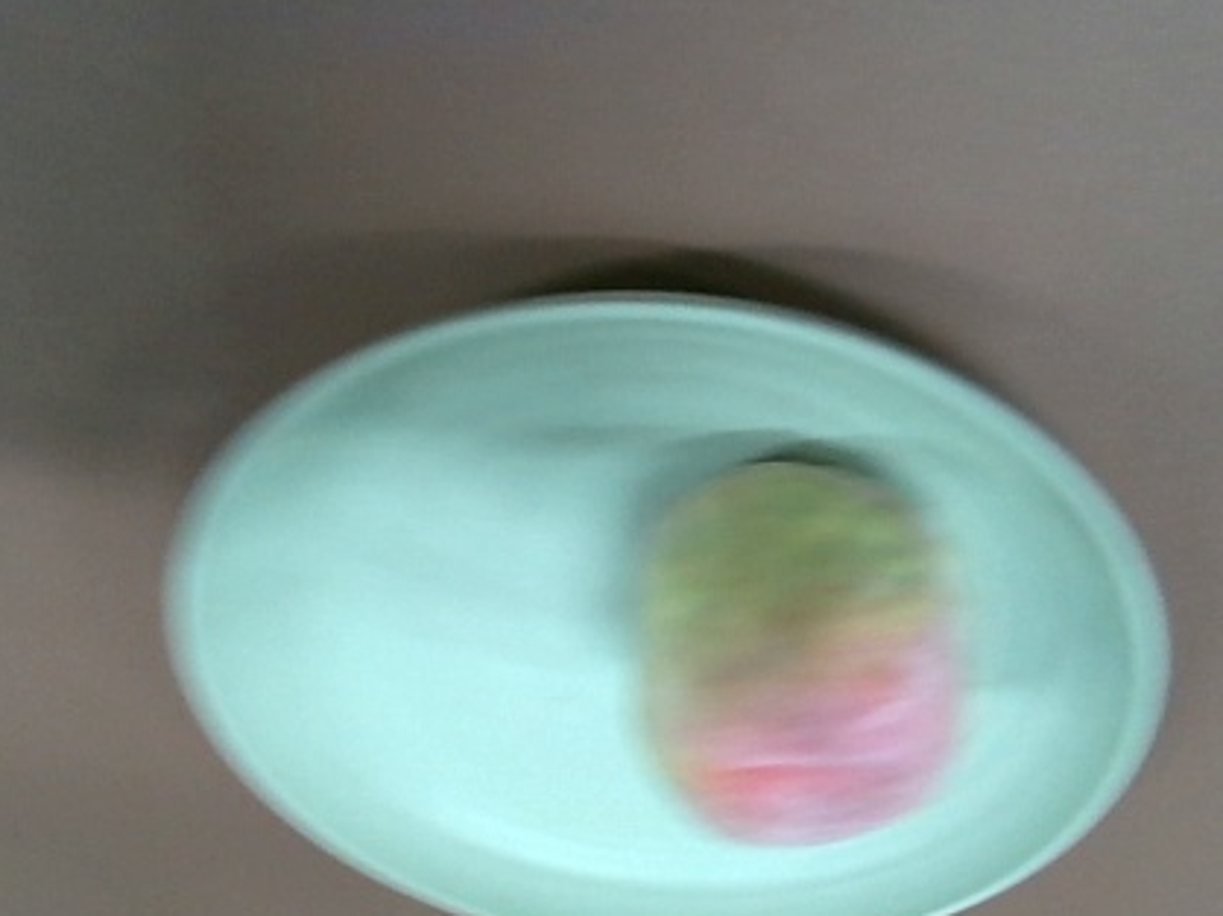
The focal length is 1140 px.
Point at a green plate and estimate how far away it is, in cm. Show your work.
Location: (402, 592)
Edge pixels: (171, 626), (1163, 626)
Span in pixels = 1163 − 171 = 992 px
Real span ≈ 22.1 cm
Depth = focal length × real span ÷ span in pixels = 1140 × 22.1 ÷ 992 = 25.4 cm
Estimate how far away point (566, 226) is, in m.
0.215
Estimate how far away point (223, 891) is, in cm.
40.6
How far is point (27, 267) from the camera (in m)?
0.235
